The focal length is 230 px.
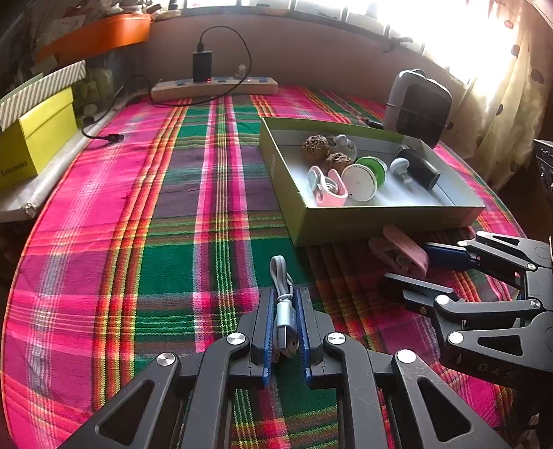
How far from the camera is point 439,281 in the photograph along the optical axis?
14.8cm

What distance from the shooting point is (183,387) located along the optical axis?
5.9 cm

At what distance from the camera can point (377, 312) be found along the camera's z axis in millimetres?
126

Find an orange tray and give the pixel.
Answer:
[95,38]

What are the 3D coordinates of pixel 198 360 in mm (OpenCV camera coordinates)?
(-28, 48, 67)

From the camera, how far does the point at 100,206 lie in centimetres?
15.6

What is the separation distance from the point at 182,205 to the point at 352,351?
0.15 metres

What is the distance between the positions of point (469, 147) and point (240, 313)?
934 mm

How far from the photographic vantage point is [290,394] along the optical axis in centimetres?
9.0

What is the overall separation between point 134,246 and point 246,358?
0.12 metres

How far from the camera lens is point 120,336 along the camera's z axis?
0.10 m

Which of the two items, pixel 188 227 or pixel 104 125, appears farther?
pixel 104 125

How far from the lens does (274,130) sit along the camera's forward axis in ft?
0.76

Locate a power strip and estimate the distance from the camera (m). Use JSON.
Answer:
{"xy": [215, 87], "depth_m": 0.372}

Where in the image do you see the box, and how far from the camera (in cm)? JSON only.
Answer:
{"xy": [357, 222], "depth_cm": 14.3}

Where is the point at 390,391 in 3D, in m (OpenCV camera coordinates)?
(0.039, 0.057, 0.055)

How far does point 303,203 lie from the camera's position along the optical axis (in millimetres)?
128

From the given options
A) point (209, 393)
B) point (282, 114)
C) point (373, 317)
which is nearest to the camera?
point (209, 393)

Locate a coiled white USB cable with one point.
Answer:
(283,292)

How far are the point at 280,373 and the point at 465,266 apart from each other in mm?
144

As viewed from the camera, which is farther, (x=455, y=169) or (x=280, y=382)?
(x=455, y=169)
